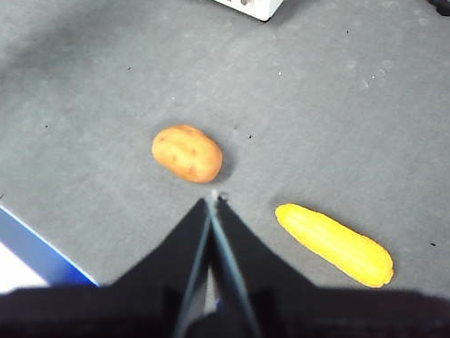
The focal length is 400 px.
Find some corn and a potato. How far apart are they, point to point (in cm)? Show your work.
Corn: at (358, 255), depth ≈ 42.3 cm
Potato: at (182, 148), depth ≈ 47.9 cm
Gap across the image ≈ 21.7 cm
Depth gap = 47.9 - 42.3 = 5.6 cm
Straight-line distance = √(gap across the image² + depth gap²) = √(21.7² + 5.6²) = 22.4 cm
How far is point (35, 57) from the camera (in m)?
0.625
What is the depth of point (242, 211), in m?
0.493
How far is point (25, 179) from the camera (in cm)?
52.6
